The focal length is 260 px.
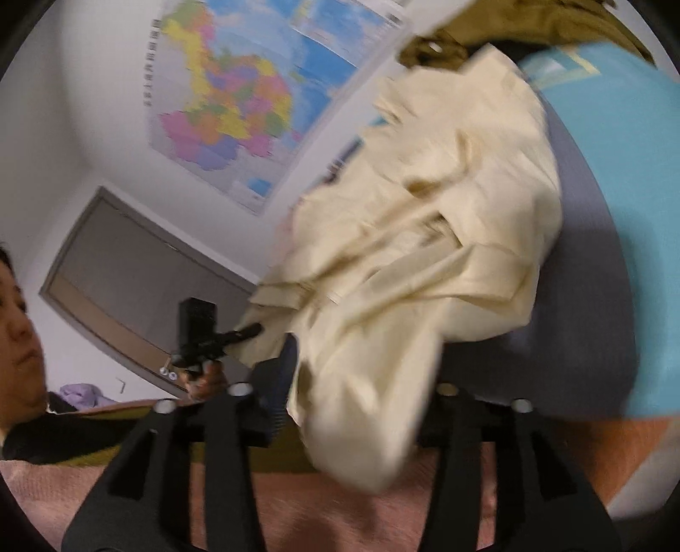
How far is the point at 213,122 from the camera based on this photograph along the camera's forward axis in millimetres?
651

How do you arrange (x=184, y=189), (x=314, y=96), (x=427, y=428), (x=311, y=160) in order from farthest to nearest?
(x=184, y=189) > (x=311, y=160) > (x=314, y=96) > (x=427, y=428)

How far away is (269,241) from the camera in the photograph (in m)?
1.24

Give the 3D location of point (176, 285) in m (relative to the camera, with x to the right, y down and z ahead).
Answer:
(-1.075, 0.041, 1.473)

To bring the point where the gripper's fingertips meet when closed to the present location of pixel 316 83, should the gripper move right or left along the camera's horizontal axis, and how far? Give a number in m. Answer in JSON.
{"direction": "left", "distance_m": 0.057}

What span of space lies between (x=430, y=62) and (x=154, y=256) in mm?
1772

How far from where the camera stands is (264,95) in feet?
1.76

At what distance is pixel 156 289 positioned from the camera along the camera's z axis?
1.39m

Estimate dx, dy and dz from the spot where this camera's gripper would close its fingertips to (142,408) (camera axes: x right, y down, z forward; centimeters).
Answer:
(-26.9, 13.8, 11.6)

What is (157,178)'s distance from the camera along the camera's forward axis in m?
1.02

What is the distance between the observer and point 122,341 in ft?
3.90

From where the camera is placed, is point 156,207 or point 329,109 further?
point 156,207

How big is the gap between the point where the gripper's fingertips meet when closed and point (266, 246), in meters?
1.24

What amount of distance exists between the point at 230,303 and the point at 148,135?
120.2cm

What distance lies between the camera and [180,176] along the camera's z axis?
37.48 inches

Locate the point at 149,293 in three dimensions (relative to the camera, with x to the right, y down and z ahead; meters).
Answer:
(-1.226, 0.092, 1.360)

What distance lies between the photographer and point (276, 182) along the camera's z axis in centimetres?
84.2

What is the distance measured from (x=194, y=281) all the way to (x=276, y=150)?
3.978 feet

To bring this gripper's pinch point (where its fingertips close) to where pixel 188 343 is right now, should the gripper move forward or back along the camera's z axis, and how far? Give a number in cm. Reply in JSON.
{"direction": "forward", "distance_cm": 22.4}

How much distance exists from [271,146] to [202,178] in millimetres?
441

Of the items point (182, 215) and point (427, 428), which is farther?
point (182, 215)

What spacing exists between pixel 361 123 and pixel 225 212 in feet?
2.71

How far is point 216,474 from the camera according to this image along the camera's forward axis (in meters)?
0.04

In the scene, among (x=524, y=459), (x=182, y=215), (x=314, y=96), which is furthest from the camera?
(x=182, y=215)

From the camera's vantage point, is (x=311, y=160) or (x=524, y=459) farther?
(x=311, y=160)

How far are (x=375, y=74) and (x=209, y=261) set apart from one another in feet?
5.09

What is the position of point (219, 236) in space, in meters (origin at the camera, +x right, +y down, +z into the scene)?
(-0.690, -0.241, 1.368)
